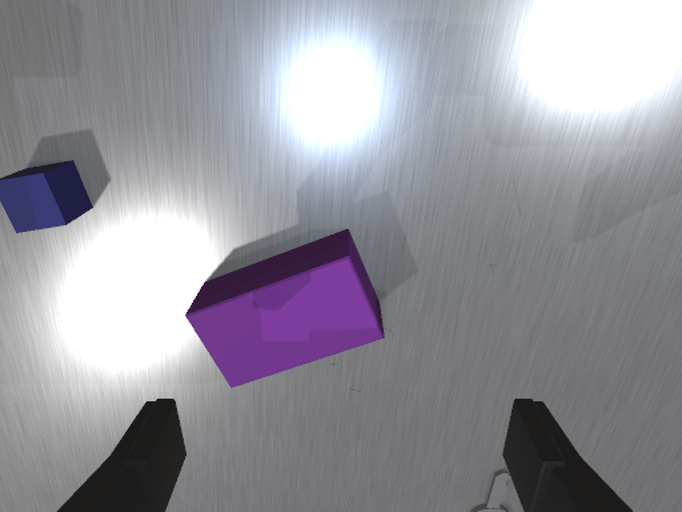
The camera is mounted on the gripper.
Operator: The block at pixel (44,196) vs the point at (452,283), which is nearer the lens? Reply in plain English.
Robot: Between the block at pixel (44,196) and the point at (452,283), the one more in the foreground is the block at pixel (44,196).
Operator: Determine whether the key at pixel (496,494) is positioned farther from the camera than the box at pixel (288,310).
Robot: Yes.
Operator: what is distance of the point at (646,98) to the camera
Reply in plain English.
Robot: The point at (646,98) is at a depth of 17.3 centimeters.
